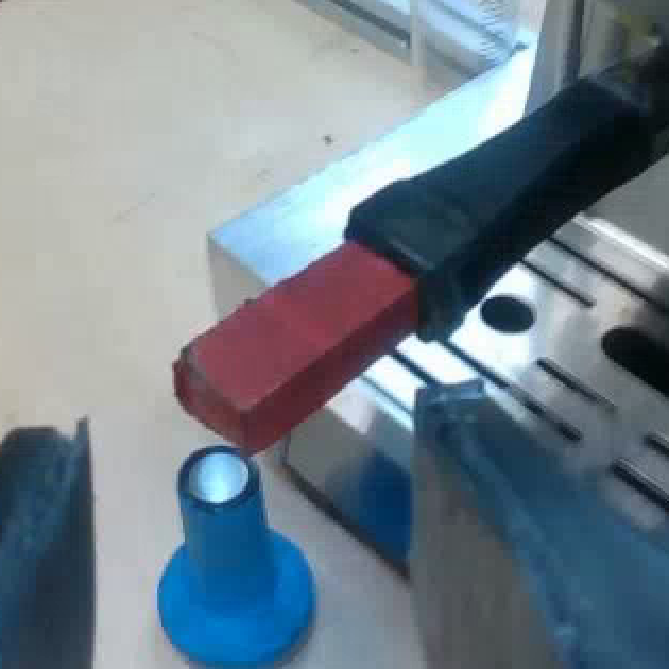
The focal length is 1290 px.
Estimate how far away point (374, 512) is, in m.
0.415
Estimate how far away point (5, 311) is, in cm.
54.1
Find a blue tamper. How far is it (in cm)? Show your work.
Position in the image: (236, 587)
Edges: (170, 561), (304, 561)
Size in the image = 304 - 170 = 134 px
Real size ≈ 4.3 cm
Depth = focal length * real size / size in the image = 1290 * 4.3 / 134 = 41.4 cm
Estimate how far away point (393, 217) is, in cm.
26.2
